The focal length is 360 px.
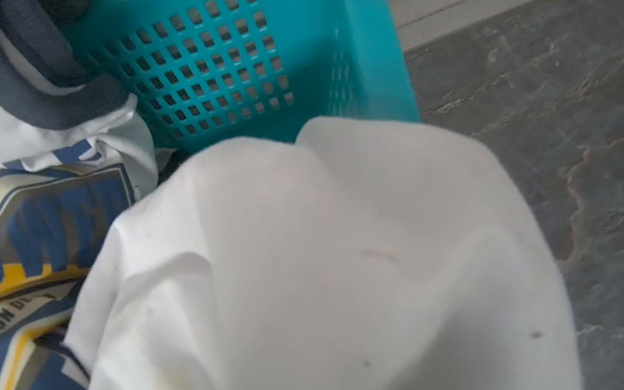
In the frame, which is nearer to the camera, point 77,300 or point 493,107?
point 77,300

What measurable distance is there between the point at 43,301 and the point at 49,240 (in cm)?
2.7

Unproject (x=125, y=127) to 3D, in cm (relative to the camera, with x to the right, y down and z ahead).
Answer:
(-10.2, -3.4, 19.0)

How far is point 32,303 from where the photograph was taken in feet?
0.42

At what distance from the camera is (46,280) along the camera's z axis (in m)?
0.14

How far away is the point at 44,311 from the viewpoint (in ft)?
0.41

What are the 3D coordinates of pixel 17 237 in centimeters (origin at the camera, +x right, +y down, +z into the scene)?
(-12.3, 1.7, 13.9)

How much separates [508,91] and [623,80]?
0.183 feet

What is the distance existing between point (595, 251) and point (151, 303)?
21.3 cm

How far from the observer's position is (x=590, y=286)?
19.2 cm

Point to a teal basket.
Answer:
[232,51]

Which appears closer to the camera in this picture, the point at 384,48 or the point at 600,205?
the point at 384,48

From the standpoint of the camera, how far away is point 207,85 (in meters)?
0.22

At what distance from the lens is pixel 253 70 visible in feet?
0.73

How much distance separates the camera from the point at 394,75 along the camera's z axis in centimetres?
13.4

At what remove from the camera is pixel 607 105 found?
218 mm

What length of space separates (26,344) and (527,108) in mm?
267

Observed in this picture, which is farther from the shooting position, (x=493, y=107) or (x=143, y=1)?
(x=493, y=107)
